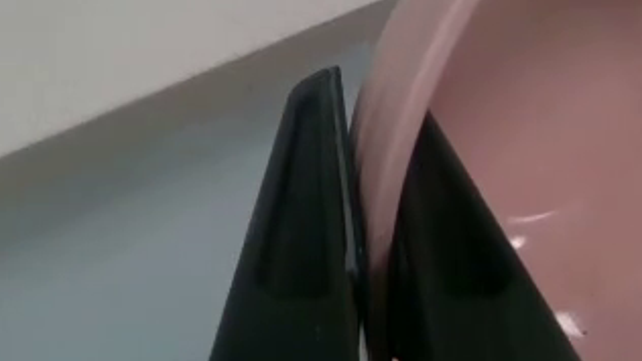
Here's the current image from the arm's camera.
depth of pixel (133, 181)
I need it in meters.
0.252 meters
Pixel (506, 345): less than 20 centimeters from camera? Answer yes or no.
yes
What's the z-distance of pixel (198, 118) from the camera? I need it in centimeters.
24.1 centimeters
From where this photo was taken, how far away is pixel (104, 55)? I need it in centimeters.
21.4 centimeters
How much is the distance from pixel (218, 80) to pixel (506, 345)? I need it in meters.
0.170 meters
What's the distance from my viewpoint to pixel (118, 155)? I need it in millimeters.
230 millimeters
